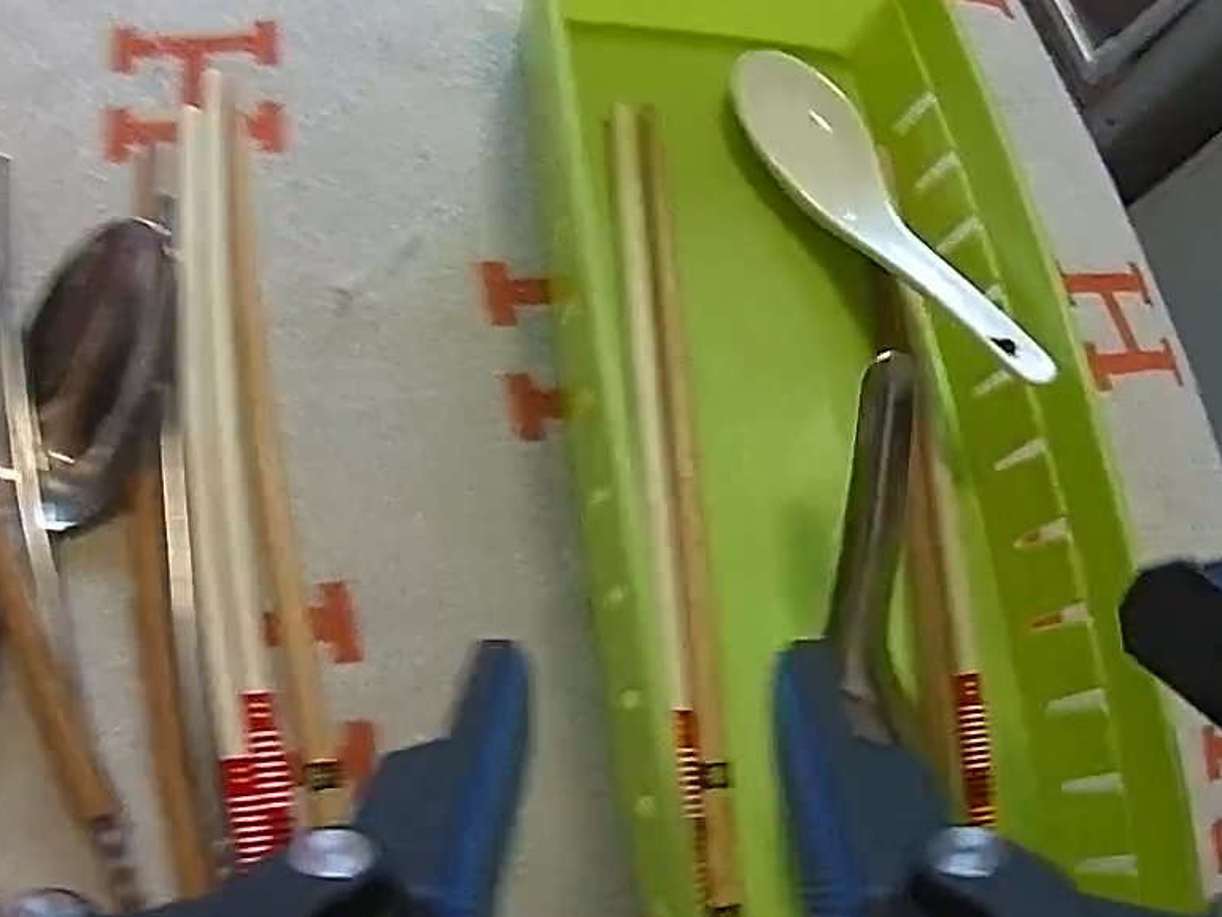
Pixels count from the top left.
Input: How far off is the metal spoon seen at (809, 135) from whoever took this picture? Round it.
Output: 0.26 metres
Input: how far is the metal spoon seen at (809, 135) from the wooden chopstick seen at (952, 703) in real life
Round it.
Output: 0.15 metres
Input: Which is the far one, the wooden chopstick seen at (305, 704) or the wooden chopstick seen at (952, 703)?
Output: The wooden chopstick seen at (952, 703)
